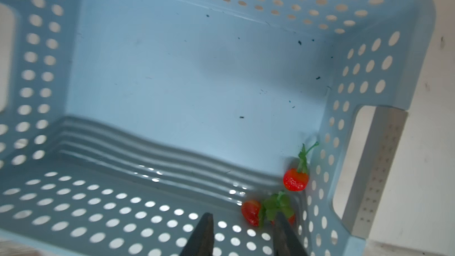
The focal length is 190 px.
(1) From the camera, how far is the red strawberry near (250, 208)?
Solution: Around 0.192 m.
(2) which way to nudge the arm for the leafy strawberry near (295, 176), left or right
Solution: Right.
(3) Which way and how far, horizontally and vertically, to line the fingers up with the light blue perforated basket near (187, 63)?
Solution: Left: 0.052 m, up: 0.048 m.
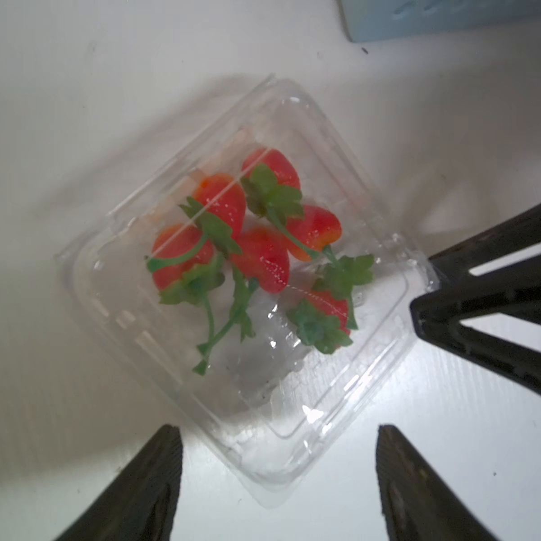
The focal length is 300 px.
(4) From the camera, how far is the strawberry near (264, 260)?
Solution: Around 0.124 m.
(5) which way to nudge the arm for the blue basket near (378, 19), left or right
Solution: Right.
(6) Which way and how far, horizontally and vertically, to line the fingers up with the strawberry near (264, 260)?
Solution: Left: 0.006 m, up: 0.035 m.
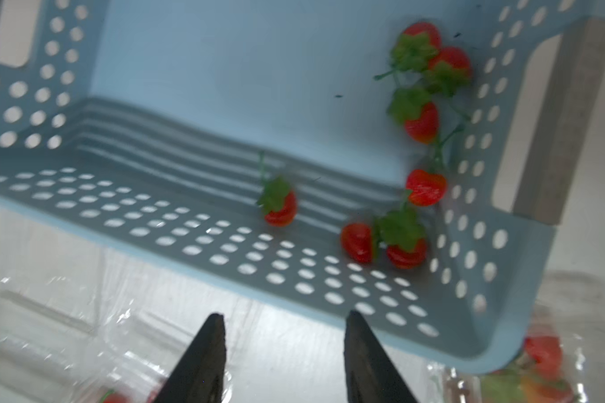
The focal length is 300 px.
(7) From the camera, how far is the basket near (222, 18)?
Solution: Around 0.221 m.
(8) which way to nudge the arm for the basket near (222, 18), left or right
Solution: Left.
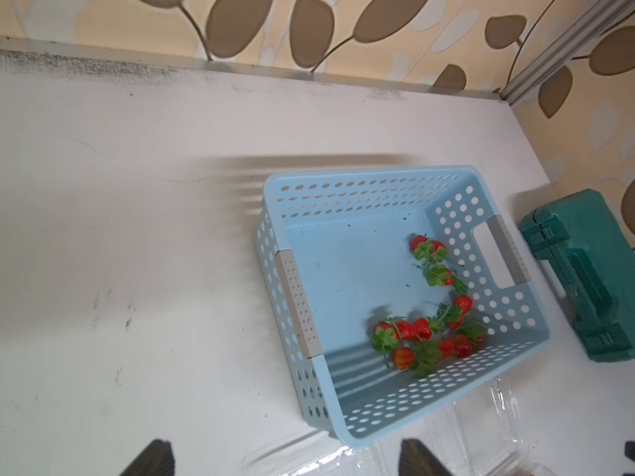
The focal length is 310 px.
(9) From the camera, how far is the strawberry near (405, 357)?
Solution: Around 0.338 m.
(10) which way to nudge the arm for the light blue basket near (339, 224), left or right
Solution: Right.
